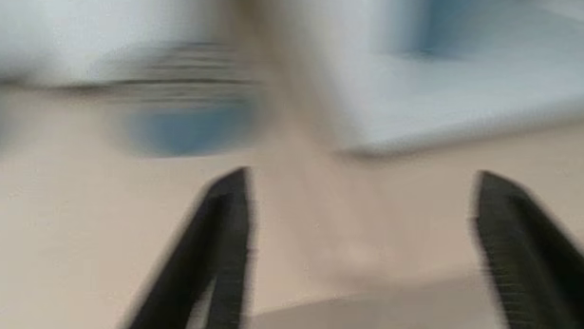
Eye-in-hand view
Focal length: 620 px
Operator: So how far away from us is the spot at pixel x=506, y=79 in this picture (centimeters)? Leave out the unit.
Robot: 57.4
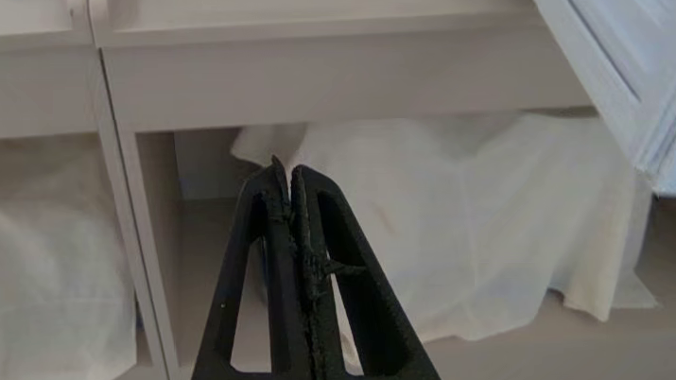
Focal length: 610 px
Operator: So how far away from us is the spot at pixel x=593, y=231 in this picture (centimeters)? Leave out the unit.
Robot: 85.9
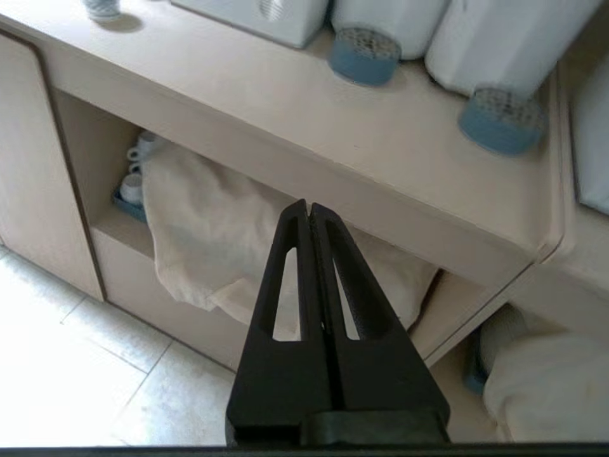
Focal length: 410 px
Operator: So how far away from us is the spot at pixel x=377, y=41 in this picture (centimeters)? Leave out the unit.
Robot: 73.2
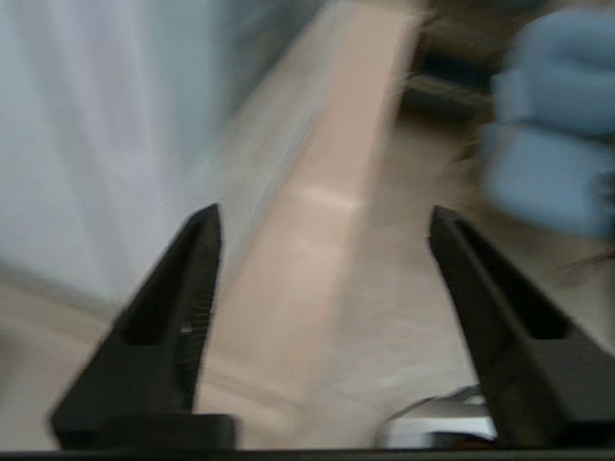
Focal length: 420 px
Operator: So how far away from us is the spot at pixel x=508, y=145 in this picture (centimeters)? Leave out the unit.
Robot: 148.2
